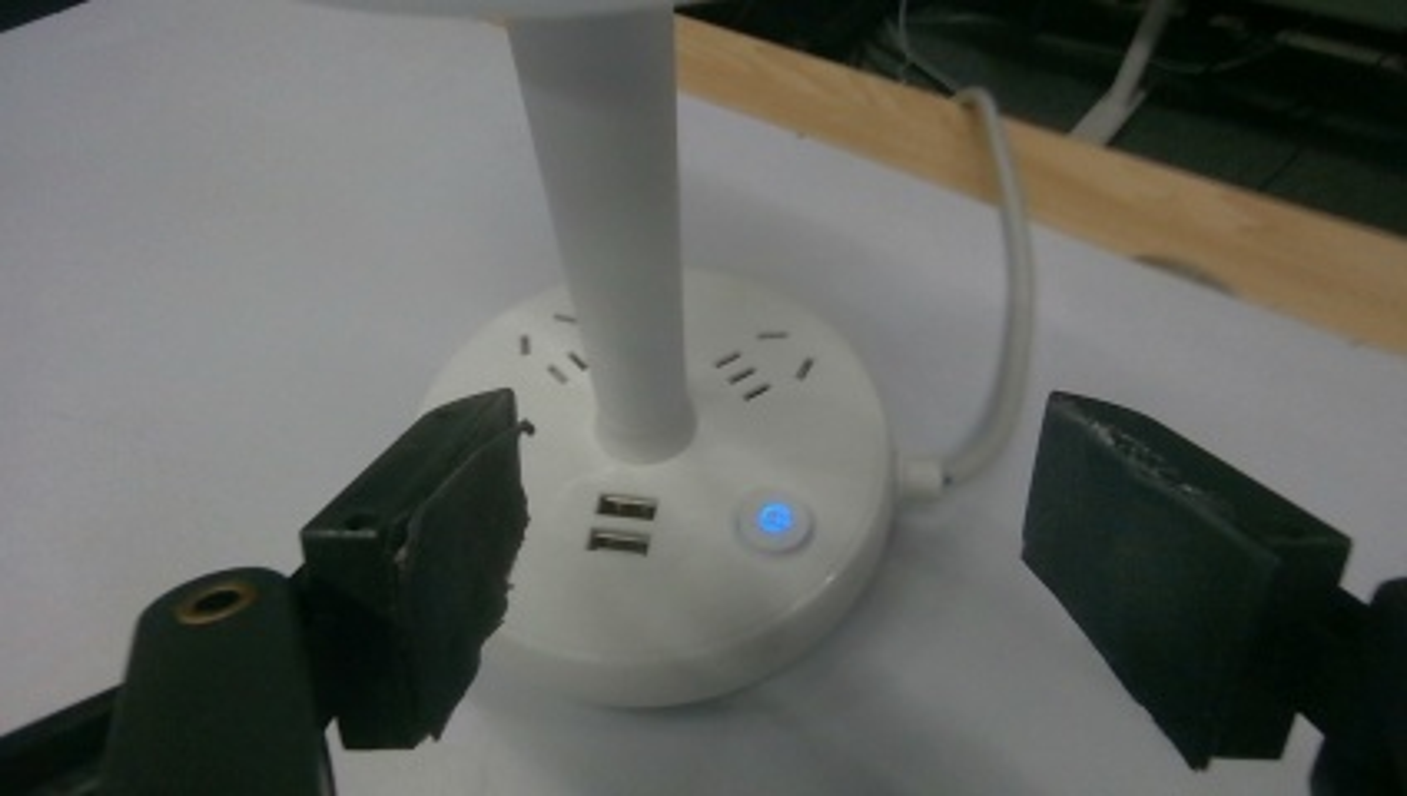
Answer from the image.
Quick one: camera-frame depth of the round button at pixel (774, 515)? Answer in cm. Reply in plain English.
Depth: 15.6 cm.

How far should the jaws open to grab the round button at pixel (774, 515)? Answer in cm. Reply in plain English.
Close to 1.6 cm.

